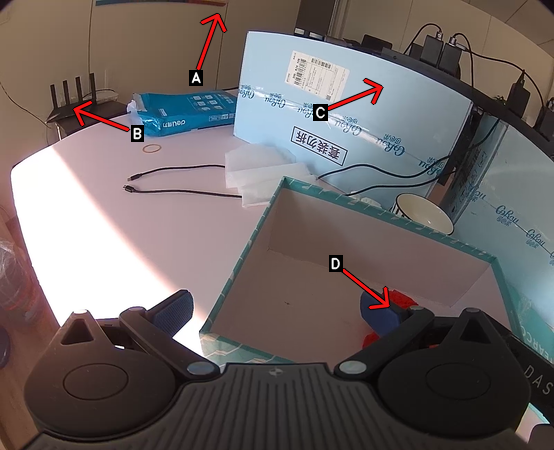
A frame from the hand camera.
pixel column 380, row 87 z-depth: 35.3 centimeters
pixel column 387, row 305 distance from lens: 11.0 centimeters
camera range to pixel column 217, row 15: 152.3 centimeters
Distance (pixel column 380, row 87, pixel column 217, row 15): 203.1 centimeters
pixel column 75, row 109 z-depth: 93.1 centimeters
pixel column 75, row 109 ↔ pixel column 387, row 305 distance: 152.8 centimeters
